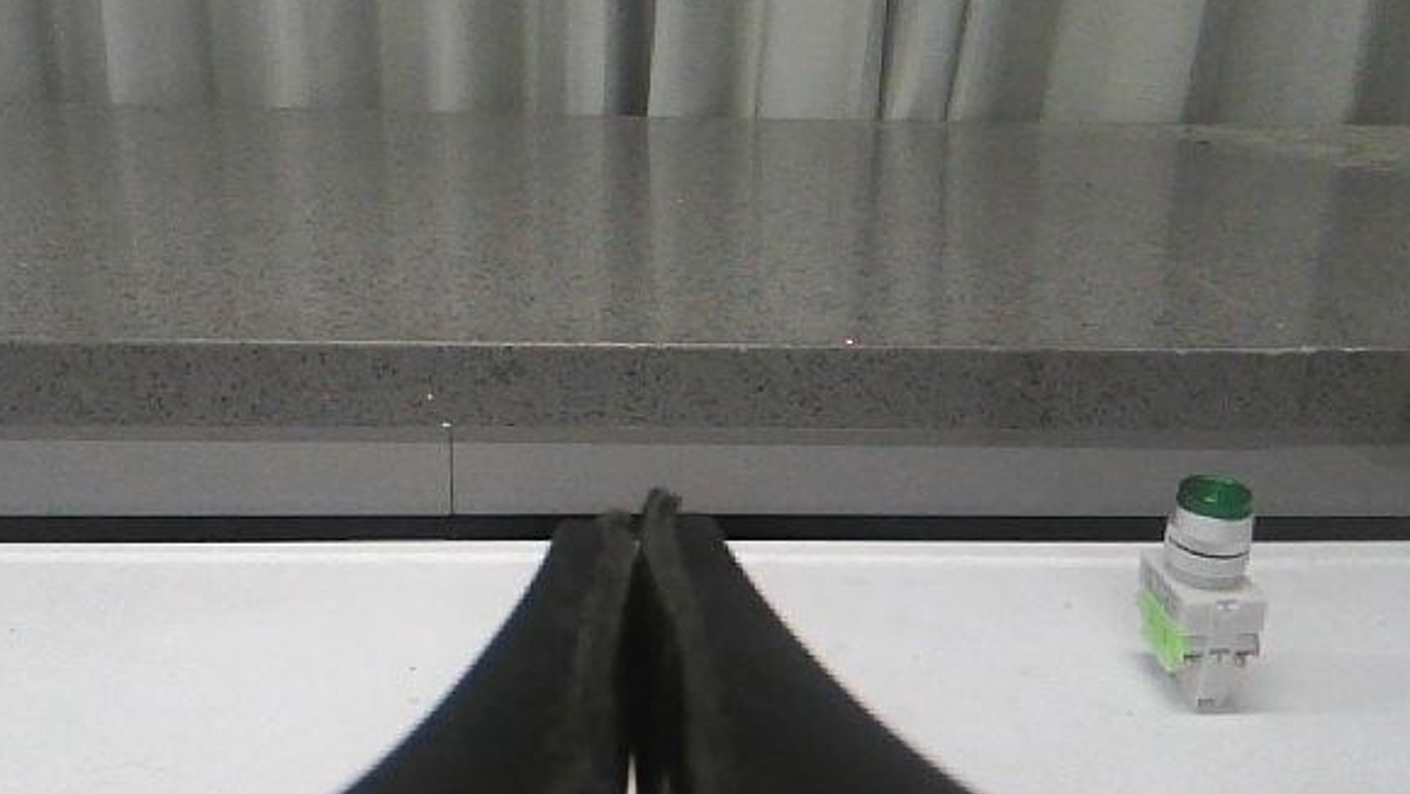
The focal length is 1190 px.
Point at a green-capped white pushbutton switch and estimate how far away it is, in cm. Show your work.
Pixel: (1201, 605)
Endpoints: (1201, 476), (1201, 709)
Apparent span = 709 − 476 = 233 px
Physical span ≈ 8.4 cm
Distance from the camera = focal length × physical span / apparent span = 1190 × 8.4 / 233 = 42.9 cm
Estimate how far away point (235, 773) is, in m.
0.39
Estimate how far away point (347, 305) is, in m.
0.56
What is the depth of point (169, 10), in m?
1.09
